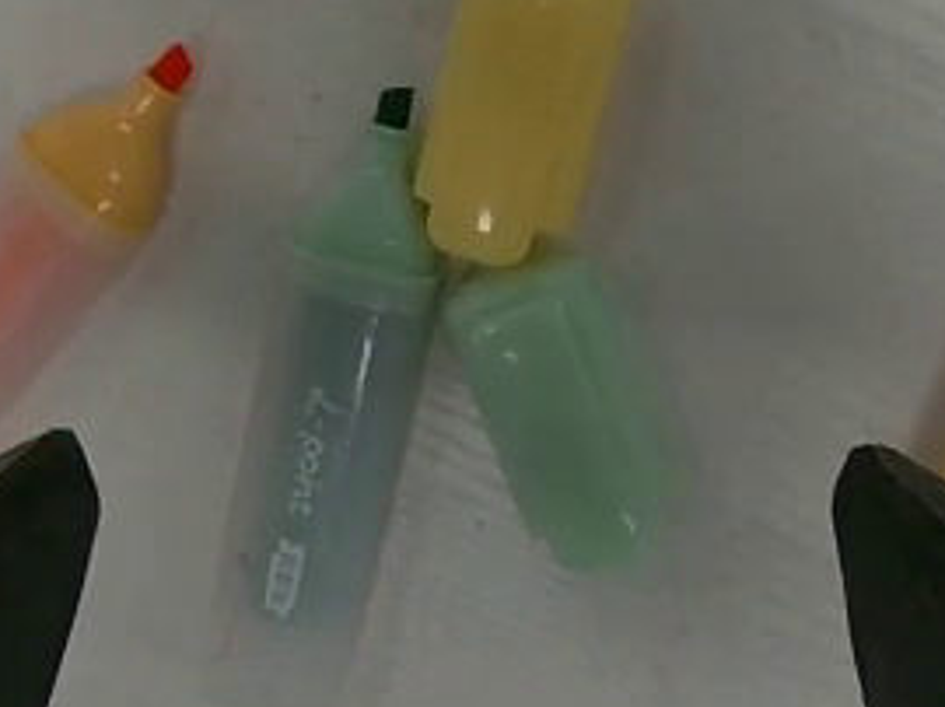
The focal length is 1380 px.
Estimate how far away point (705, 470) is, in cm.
21.3
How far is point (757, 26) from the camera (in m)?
0.196
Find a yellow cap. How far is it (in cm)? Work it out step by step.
Pixel: (537, 40)
Edge pixels: (442, 80), (601, 122)
Apparent size = sqrt((601 - 442)^2 + (122 - 80)^2) = 164 px
Physical size ≈ 2.3 cm
Depth = focal length * physical size / apparent size = 1380 * 2.3 / 164 = 19.4 cm
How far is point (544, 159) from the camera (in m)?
0.189
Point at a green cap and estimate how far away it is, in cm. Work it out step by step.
Pixel: (544, 344)
Edge pixels: (518, 272), (629, 563)
Apparent size = sqrt((629 - 518)^2 + (563 - 272)^2) = 311 px
Physical size ≈ 4.6 cm
Depth = focal length * physical size / apparent size = 1380 * 4.6 / 311 = 20.4 cm
